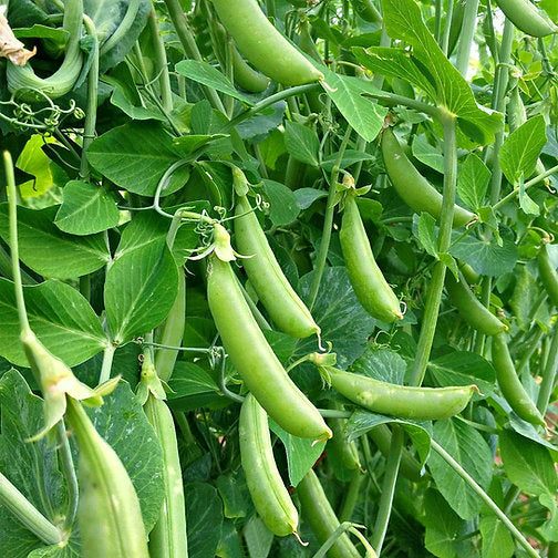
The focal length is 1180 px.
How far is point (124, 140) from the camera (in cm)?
48.9
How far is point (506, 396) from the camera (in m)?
0.621
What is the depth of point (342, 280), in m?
0.563
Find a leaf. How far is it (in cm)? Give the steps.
Location: (140, 290)
Edge pixels: (116, 343), (162, 239)
Size in the image = sqrt((162 - 116)**2 + (343 - 239)**2) = 114 px
Actual size ~ 4.4 cm
Distance = focal length * actual size / size in the image = 1180 * 4.4 / 114 = 45.5 cm
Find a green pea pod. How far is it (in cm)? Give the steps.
Location: (258, 358)
Edge pixels: (209, 260), (307, 437)
Size in the image = sqrt((307 - 209)**2 + (437 - 260)**2) = 202 px
Actual size ~ 7.4 cm
Distance = focal length * actual size / size in the image = 1180 * 7.4 / 202 = 43.2 cm
